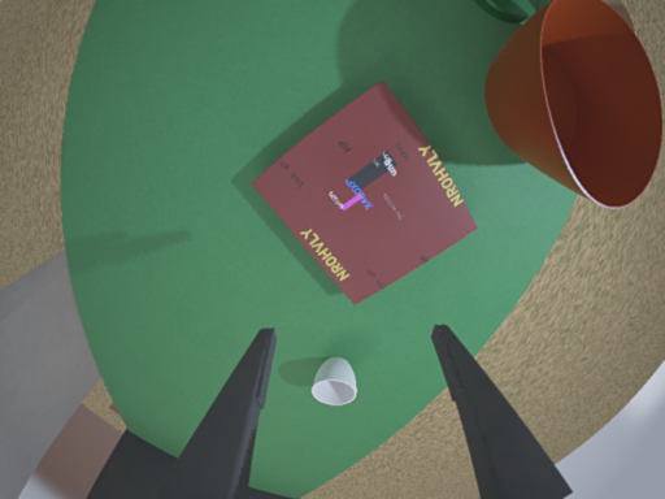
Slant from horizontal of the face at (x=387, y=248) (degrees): 0 deg
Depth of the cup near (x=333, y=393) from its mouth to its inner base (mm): 44 mm
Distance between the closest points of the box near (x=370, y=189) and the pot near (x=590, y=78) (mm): 70 mm
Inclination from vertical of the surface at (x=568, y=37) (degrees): 11 deg
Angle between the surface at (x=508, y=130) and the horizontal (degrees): 78 deg
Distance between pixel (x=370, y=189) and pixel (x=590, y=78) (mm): 286 mm
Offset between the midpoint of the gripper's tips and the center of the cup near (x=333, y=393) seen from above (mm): 224 mm
